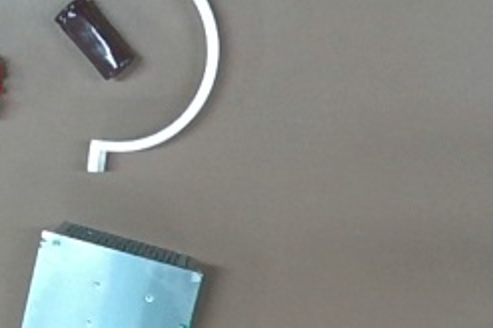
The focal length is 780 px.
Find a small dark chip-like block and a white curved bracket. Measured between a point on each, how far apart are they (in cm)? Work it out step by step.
Small dark chip-like block: at (80, 19), depth ≈ 58.5 cm
White curved bracket: at (98, 157), depth ≈ 60.9 cm
Gap across the image ≈ 10.4 cm
Depth gap = 60.9 − 58.5 = 2.4 cm
Total distance = √(gap across the image² + depth gap²) = √(10.4² + 2.4²) = 10.7 cm
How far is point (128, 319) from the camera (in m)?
0.617
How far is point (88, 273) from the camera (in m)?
0.610
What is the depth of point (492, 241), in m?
0.645
